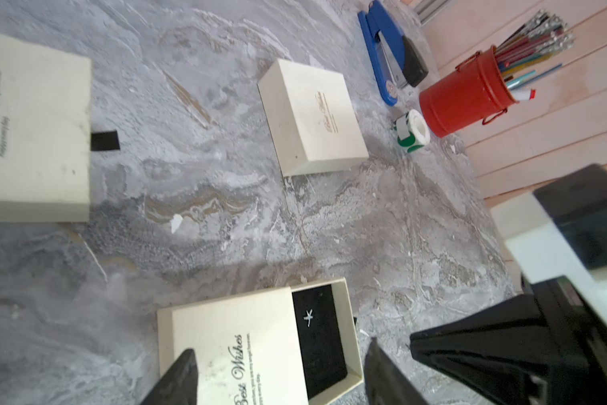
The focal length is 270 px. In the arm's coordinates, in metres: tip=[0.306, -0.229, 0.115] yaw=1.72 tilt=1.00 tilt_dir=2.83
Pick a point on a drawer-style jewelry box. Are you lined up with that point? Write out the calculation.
Drawer-style jewelry box: at (236, 357)
Spot straight below the gripper: (214, 344)
Offset right in the picture ≈ 0.013 m
Offset up in the picture ≈ -0.007 m
Picture right, in the arm's axes = (cos(yaw), sin(yaw)) = (cos(1.72), sin(1.72)) = (-0.149, 0.989)
Picture up, in the arm's axes = (-sin(yaw), cos(yaw)) = (-0.989, -0.149)
Move = offset right * picture right + offset up * picture up = 0.013 * (-0.149, 0.989) + (-0.007) * (-0.989, -0.149) = (0.005, 0.014) m
Target = tip + move = (0.306, -0.229) + (0.005, 0.014) = (0.311, -0.215) m
Length of the move = sqrt(0.005^2 + 0.014^2) = 0.015 m
Lined up (within 0.02 m)? 0.015 < 0.02, so yes
